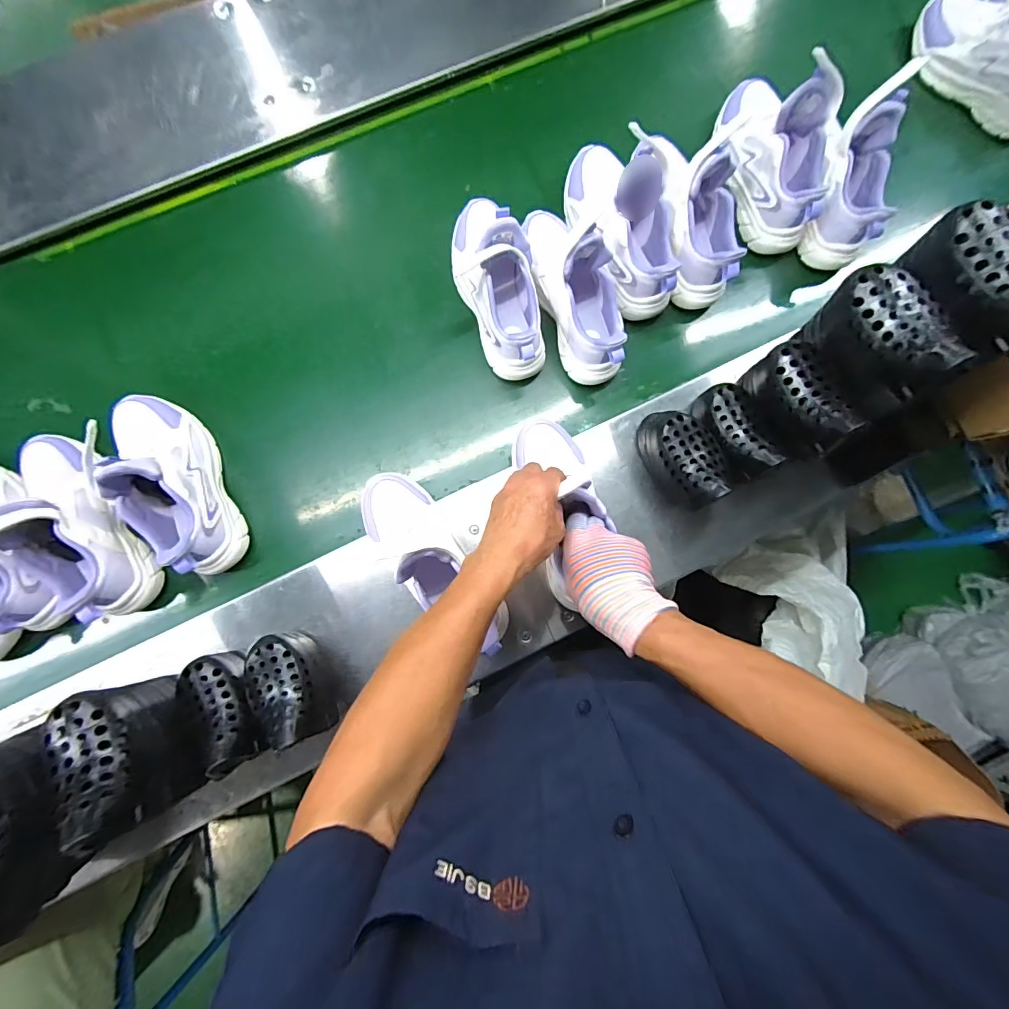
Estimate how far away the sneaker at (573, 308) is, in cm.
59.0
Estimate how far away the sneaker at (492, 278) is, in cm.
59.5
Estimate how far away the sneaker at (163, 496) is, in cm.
55.6
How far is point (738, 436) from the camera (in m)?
0.54
